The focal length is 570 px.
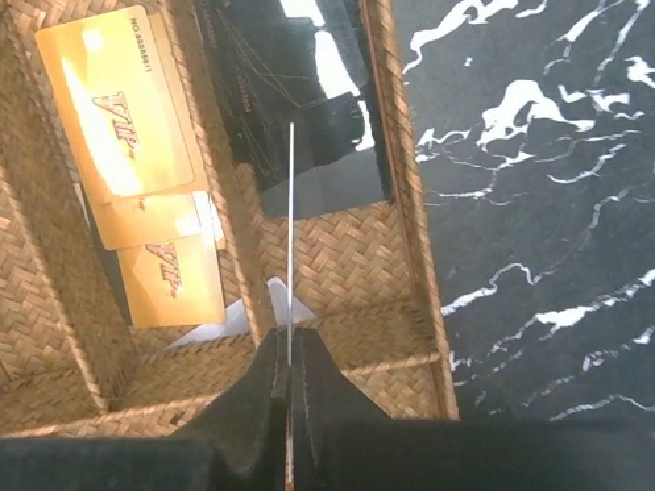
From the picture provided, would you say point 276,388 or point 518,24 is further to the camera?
point 518,24

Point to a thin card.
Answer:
[290, 227]

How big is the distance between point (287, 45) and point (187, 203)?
3.66 inches

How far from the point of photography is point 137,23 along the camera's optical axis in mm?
264

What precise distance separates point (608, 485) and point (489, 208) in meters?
0.29

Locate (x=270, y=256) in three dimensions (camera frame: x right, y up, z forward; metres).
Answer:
(-0.031, -0.006, 0.312)

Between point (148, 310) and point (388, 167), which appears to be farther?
point (148, 310)

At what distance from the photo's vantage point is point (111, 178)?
28.6 cm

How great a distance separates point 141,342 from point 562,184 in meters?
0.25

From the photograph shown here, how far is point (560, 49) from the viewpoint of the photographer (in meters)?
0.28

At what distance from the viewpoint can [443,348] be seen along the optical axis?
0.879 ft

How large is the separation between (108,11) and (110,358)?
0.561ft

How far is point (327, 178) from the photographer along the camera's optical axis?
0.29 m

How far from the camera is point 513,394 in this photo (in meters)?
0.36

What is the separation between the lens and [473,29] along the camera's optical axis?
279 mm

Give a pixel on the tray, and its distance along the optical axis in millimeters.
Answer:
[4,378], 325 millimeters

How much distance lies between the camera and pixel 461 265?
0.32 metres

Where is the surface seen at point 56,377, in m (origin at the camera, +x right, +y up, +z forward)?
(-0.159, -0.077, 0.323)

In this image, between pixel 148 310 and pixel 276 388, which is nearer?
pixel 276 388
